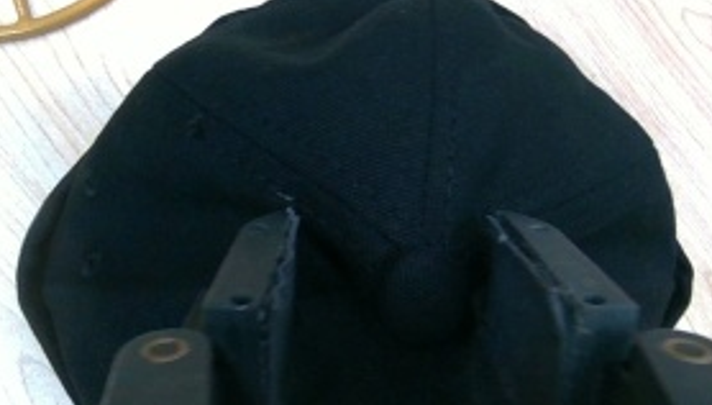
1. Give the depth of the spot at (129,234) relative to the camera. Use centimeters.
12.6 centimeters
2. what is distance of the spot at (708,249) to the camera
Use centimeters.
21.7 centimeters
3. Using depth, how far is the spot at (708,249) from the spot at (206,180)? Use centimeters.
19.8 centimeters
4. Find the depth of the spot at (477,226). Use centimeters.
10.8 centimeters
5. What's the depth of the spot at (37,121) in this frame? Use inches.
7.8 inches
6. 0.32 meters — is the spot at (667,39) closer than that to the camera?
Yes
